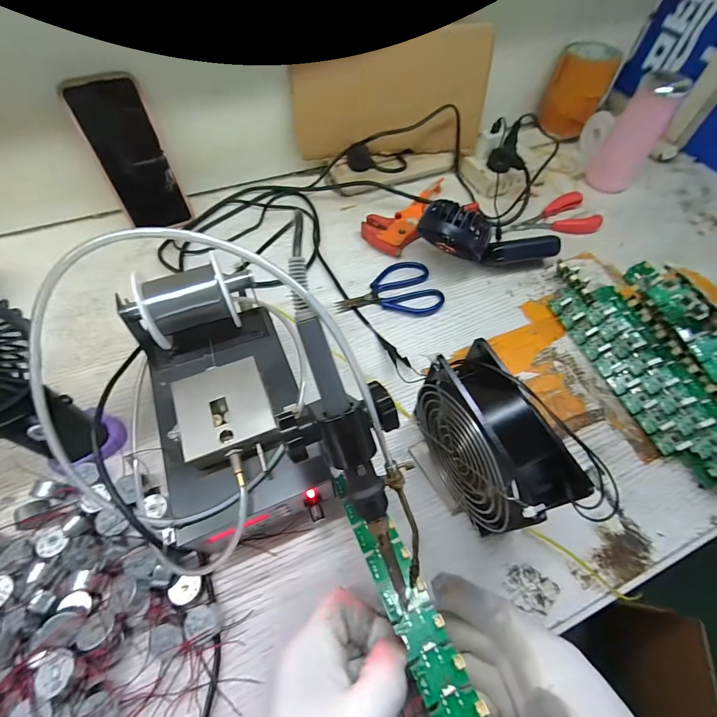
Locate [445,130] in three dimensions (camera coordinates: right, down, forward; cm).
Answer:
(12.4, -32.6, 52.0)

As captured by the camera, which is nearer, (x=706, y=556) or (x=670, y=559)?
(x=670, y=559)

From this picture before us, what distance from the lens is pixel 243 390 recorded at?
0.904 ft

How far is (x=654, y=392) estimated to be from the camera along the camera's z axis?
353mm

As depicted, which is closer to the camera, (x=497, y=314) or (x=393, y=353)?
(x=393, y=353)

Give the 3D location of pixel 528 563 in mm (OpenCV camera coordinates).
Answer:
(141, 170, 300)

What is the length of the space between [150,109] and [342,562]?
20.65 inches

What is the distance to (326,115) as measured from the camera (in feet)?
2.012

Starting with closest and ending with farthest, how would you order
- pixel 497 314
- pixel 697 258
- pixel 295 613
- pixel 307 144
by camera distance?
pixel 295 613 → pixel 497 314 → pixel 697 258 → pixel 307 144

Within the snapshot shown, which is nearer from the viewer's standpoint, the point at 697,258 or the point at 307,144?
the point at 697,258

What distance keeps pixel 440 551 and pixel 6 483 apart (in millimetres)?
386

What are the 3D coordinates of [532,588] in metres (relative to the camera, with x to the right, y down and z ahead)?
(0.140, 0.185, 0.292)

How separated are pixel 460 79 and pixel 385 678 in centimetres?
65.4

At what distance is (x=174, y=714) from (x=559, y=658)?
0.831 ft

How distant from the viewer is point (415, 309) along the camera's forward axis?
433 mm

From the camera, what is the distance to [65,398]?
0.287m

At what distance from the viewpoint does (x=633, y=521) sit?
318mm

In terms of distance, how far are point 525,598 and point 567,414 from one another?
0.569ft

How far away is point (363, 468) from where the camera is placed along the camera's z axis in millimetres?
198

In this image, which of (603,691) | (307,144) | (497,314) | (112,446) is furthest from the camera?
(307,144)

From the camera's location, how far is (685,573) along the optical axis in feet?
3.317

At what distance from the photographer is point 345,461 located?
19.7 centimetres

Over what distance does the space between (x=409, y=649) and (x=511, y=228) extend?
495mm
